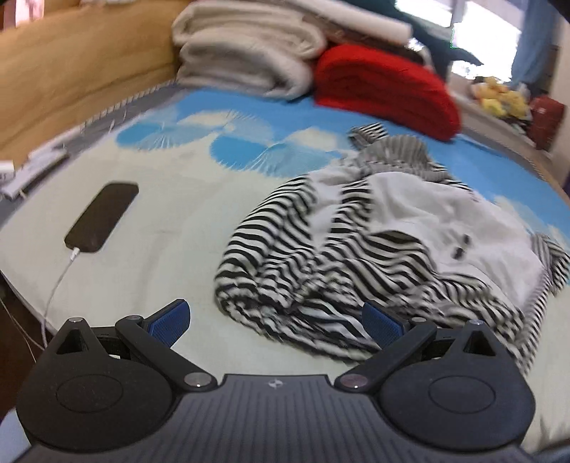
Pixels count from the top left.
I'd like the distance from the camera to the bed sheet at pixel (143, 256). Measure in centimeters.
Answer:
32.1
If you measured from the camera, would the surface at (129, 177) or the surface at (330, 394) be closer?
Answer:
surface at (330, 394)
Which lies at a shorter distance from the camera: the surface at (193, 158) or the surface at (85, 287)?
Answer:
surface at (85, 287)
Please give distance of the surface at (129, 177) from the bed sheet at pixel (143, 256). Measure in centimeters.
Answer:
21.2
